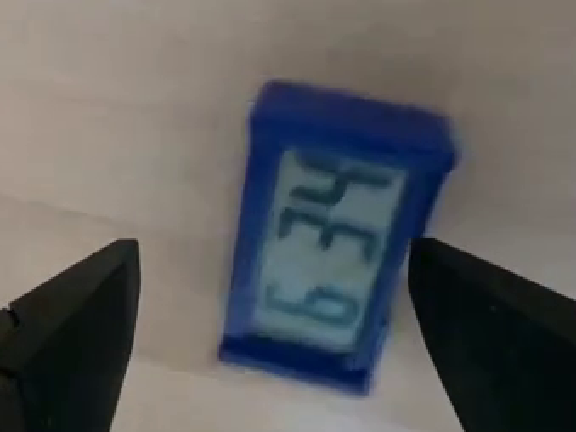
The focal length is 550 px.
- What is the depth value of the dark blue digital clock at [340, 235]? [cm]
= 10.1
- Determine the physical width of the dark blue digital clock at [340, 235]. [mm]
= 31
